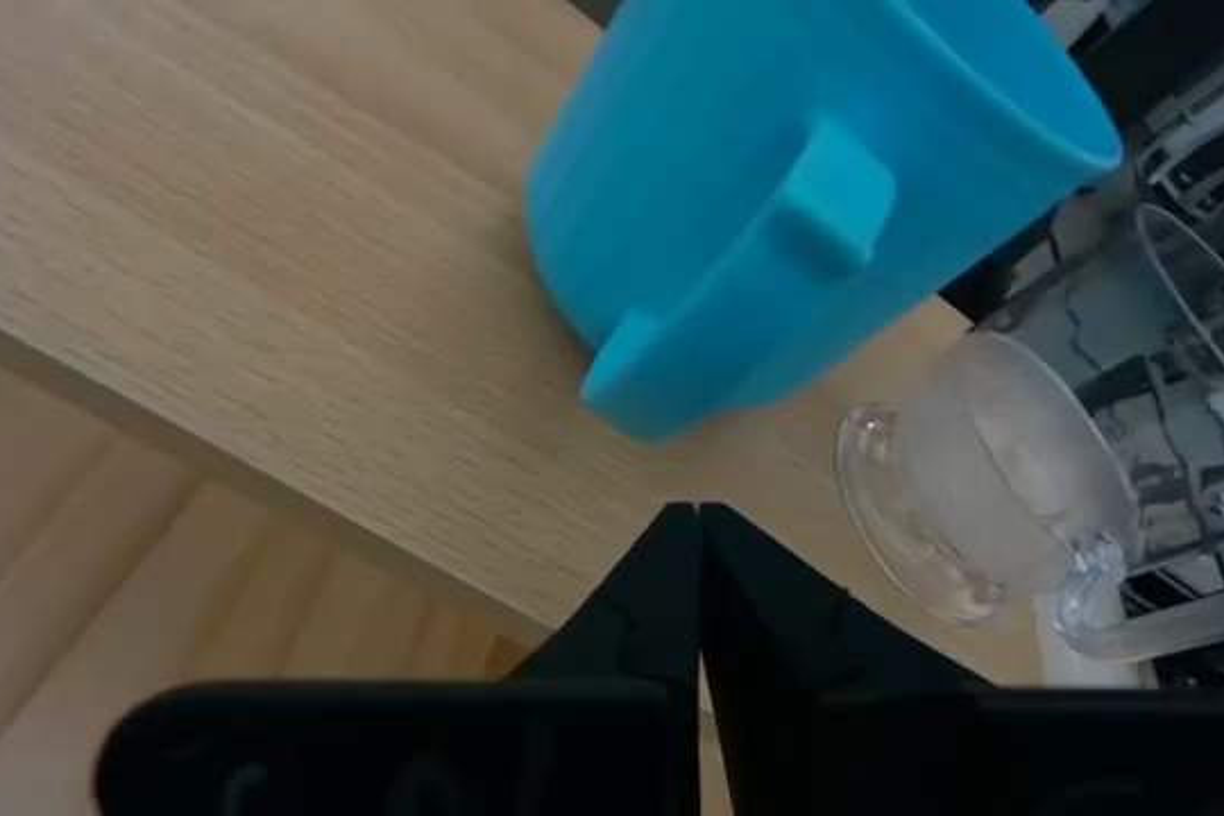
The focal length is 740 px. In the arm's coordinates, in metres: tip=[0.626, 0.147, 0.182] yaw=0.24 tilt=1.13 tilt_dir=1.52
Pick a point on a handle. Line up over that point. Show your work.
Handle: pixel (728, 341)
Where the gripper would land: (593, 627)
Error right in the image: about -0.005 m (measured in the arm's xy plane; from this camera angle, the point appears right of the landing spot)
Error up in the image: about 0.027 m
Image right, in the arm's axes = (cos(yaw), sin(yaw)) = (cos(0.24), sin(0.24)) = (0.971, 0.238)
Image up, in the arm's axes = (-sin(yaw), cos(yaw)) = (-0.238, 0.971)
Move = error right * image right + error up * image up = -0.005 * (0.971, 0.238) + 0.027 * (-0.238, 0.971) = (-0.011, 0.025) m
Target = tip + move = (0.626, 0.147) + (-0.011, 0.025) = (0.615, 0.172) m
Length of the move = sqrt((-0.011)^2 + 0.025^2) = 0.027 m
Lined up before moving (within 0.02 m)? 0.027 >= 0.02, so no
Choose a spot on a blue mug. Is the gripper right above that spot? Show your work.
Blue mug: pixel (808, 148)
Where the gripper would land: (593, 627)
Error right in the image: about -0.009 m (measured in the arm's xy plane; from this camera angle, the point appears right of the landing spot)
Error up in the image: about 0.040 m
Image right, in the arm's axes = (cos(yaw), sin(yaw)) = (cos(0.24), sin(0.24)) = (0.971, 0.238)
Image up, in the arm's axes = (-sin(yaw), cos(yaw)) = (-0.238, 0.971)
Move = error right * image right + error up * image up = -0.009 * (0.971, 0.238) + 0.040 * (-0.238, 0.971) = (-0.018, 0.037) m
Target = tip + move = (0.626, 0.147) + (-0.018, 0.037) = (0.608, 0.184) m
Length of the move = sqrt((-0.018)^2 + 0.037^2) = 0.041 m
Lined up (within 0.02 m)? 0.041 >= 0.02, so no
